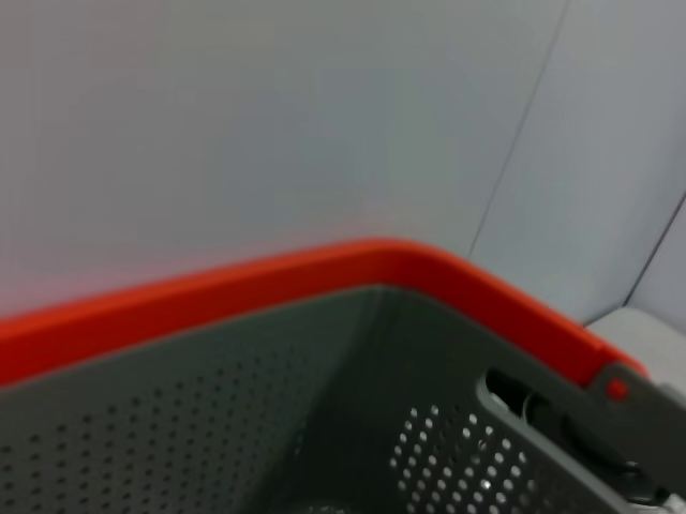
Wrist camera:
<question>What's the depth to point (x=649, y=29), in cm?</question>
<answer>41.9</answer>
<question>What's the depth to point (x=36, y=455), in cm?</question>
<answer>24.8</answer>
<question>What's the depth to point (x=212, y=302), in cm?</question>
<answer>26.8</answer>
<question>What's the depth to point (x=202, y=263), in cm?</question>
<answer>26.3</answer>
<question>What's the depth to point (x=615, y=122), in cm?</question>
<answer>46.0</answer>
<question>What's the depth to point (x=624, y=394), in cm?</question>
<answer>27.9</answer>
